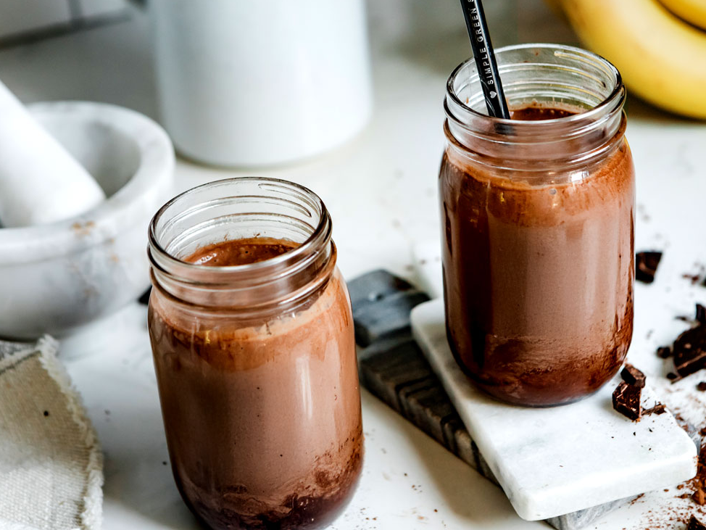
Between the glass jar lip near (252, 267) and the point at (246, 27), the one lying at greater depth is the point at (246, 27).
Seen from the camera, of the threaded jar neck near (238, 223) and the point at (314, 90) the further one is the point at (314, 90).
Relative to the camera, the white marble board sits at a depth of 59.2 centimeters.
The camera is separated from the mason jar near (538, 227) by 56.8 centimeters.
